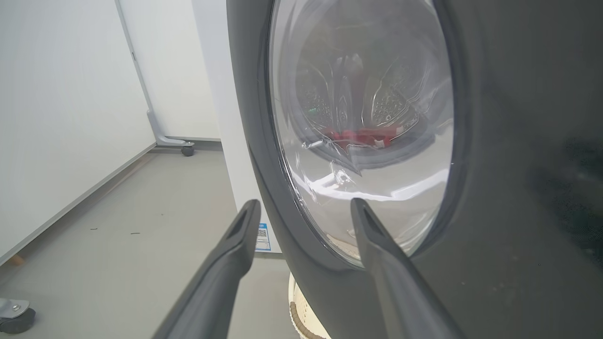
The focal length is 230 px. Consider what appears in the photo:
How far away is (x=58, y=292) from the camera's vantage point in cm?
53.8

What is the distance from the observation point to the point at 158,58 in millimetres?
897

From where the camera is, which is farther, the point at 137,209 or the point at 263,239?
the point at 137,209

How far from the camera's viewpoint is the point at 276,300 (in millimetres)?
518

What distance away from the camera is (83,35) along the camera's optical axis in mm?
719

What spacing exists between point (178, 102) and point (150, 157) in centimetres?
35.5

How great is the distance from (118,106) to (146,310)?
77.7 cm

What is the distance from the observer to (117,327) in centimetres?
46.9

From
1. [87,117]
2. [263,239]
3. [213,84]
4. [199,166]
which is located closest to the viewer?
[213,84]

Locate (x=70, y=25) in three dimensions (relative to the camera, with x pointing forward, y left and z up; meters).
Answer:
(0.676, 0.731, 0.444)

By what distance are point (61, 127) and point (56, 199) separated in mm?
237

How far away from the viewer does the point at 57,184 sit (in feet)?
2.331

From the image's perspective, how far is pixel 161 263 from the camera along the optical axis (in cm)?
60.9

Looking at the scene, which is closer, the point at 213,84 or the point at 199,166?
the point at 213,84

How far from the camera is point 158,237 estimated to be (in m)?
0.692

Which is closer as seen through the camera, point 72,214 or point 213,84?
point 213,84

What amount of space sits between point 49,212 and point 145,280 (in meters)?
0.447

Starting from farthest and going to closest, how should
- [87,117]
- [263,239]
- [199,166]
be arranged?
[199,166] → [87,117] → [263,239]

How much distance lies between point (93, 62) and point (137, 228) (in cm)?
60.0

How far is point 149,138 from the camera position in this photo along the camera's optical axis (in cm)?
107.1

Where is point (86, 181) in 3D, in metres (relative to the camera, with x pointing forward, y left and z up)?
(0.813, 0.786, -0.060)

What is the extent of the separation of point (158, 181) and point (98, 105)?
0.353 meters

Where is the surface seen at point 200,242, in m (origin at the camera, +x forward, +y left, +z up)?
(0.670, 0.294, -0.228)
